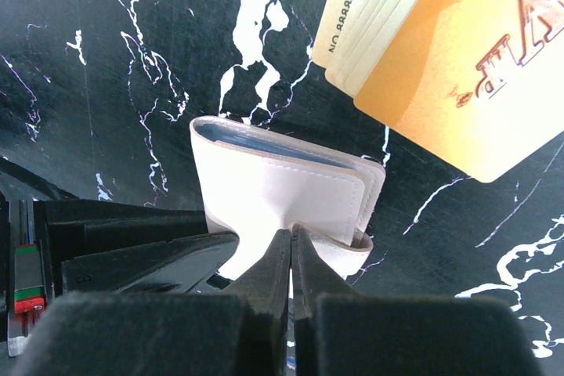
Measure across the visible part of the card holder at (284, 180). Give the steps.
True span ≈ 7.9 cm
Edges: (202, 194), (367, 223)
Span in the image = √((367 − 202)² + (223 − 194)²) = 168 px
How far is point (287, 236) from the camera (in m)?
0.131
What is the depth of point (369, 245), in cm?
15.4
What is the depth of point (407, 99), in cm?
10.3
